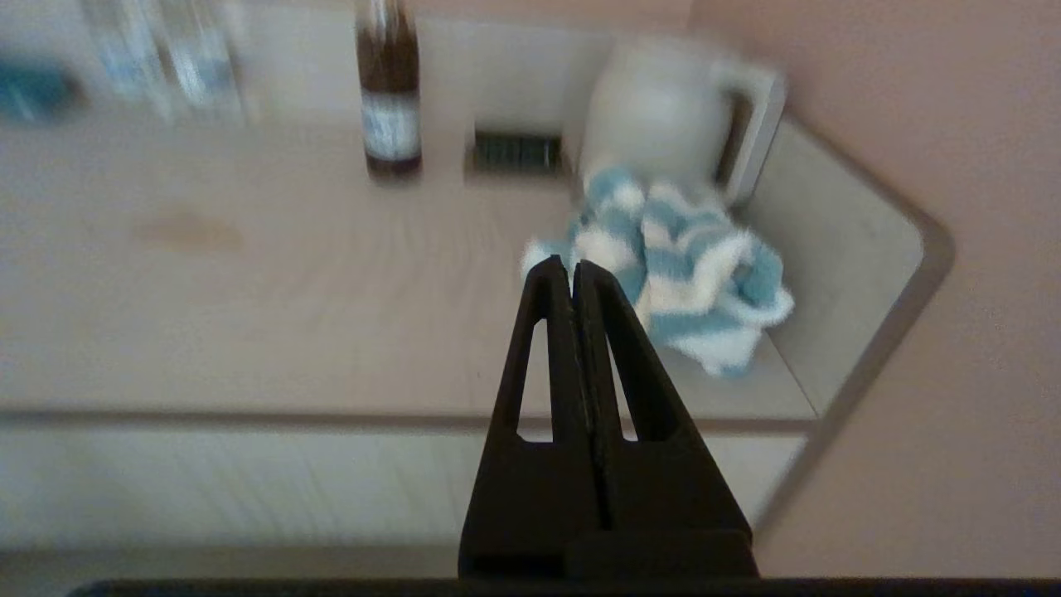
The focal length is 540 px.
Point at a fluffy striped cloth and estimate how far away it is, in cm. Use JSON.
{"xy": [694, 268], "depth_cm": 36.2}
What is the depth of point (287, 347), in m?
0.397
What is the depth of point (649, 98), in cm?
46.0
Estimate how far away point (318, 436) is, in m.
0.358
